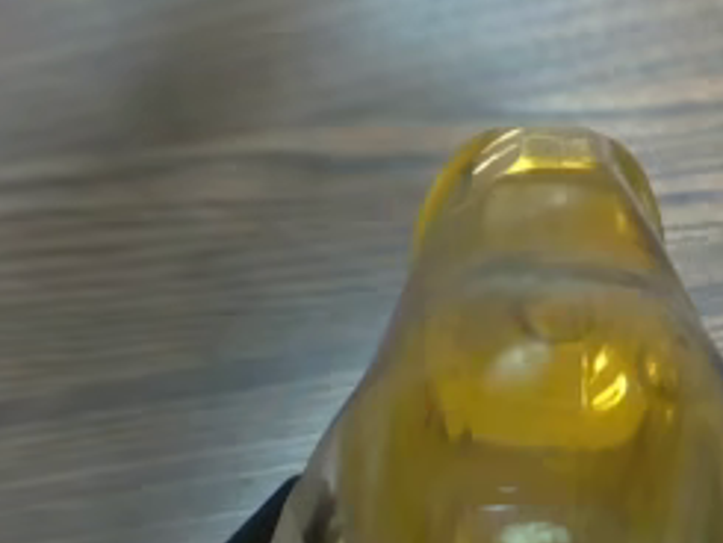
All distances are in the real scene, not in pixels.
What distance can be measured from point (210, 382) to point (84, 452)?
4.6cm

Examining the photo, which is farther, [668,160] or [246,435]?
[246,435]

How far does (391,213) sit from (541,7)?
0.082m

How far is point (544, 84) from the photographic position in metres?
0.300

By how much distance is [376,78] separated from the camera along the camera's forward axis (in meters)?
0.300

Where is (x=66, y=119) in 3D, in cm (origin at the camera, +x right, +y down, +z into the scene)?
(-8.7, -4.6, 30.2)

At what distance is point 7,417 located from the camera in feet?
1.078

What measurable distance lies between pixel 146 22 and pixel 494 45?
10.5cm

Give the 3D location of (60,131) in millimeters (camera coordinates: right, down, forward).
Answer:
(-89, -43, 303)

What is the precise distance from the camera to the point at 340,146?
0.306 metres

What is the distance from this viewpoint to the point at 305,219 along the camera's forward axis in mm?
312

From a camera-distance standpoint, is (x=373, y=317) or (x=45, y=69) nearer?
(x=45, y=69)

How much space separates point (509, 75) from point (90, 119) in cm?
12.8

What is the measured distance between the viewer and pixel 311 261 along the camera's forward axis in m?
0.316

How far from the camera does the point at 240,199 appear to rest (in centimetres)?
31.0

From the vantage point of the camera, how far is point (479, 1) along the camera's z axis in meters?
0.293

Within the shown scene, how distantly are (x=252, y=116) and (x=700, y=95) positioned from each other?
145 millimetres

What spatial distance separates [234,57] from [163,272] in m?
0.071

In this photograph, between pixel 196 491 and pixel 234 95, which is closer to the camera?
pixel 234 95

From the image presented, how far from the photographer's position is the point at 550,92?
301 millimetres

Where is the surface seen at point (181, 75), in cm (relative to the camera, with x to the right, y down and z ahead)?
(-5.3, -6.0, 29.9)
